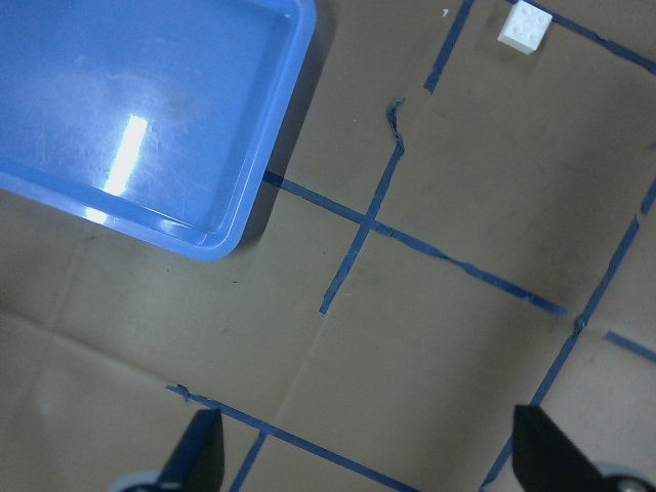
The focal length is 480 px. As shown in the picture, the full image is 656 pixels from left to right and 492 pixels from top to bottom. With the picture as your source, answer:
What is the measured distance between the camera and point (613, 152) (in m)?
0.449

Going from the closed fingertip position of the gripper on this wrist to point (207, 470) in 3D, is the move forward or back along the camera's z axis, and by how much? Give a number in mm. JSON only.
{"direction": "back", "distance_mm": 32}

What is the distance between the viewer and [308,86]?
446 millimetres

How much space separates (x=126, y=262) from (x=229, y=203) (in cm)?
12.2

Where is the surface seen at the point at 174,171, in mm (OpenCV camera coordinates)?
(-150, -72, 460)

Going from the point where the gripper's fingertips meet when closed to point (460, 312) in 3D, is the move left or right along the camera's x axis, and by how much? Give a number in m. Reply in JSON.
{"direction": "right", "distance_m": 0.119}

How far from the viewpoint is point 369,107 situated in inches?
17.62

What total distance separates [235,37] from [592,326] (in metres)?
0.446

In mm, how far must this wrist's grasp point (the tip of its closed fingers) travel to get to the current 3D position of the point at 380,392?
347

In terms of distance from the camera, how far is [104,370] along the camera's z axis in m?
0.496

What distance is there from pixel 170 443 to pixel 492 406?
34.1 cm

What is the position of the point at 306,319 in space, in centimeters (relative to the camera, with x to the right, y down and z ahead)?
(-2.3, 7.4, 48.2)

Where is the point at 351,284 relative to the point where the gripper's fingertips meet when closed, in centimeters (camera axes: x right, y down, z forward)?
(0.9, -1.9, 31.5)

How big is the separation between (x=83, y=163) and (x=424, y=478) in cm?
47.3

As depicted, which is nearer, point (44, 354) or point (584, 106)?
point (584, 106)

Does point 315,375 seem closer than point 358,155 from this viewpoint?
No

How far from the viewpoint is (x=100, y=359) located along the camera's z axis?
49.4cm

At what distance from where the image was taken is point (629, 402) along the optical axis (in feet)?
1.602

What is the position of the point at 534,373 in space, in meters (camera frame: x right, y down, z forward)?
(0.208, 0.130, 0.485)

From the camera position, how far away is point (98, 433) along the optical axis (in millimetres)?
507

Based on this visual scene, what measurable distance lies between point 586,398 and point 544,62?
1.104ft

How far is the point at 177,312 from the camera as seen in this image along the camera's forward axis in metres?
0.484

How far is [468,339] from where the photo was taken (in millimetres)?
481

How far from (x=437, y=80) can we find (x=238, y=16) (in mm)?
192
